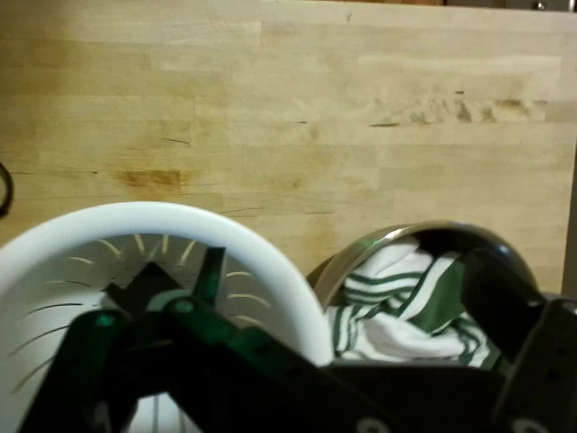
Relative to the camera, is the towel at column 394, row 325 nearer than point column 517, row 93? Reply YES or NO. YES
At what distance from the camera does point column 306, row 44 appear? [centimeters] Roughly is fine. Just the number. 43
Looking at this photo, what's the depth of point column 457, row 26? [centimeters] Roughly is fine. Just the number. 46
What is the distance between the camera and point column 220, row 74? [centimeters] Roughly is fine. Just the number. 41
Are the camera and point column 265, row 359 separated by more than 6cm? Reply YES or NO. YES
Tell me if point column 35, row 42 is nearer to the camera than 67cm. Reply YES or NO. YES
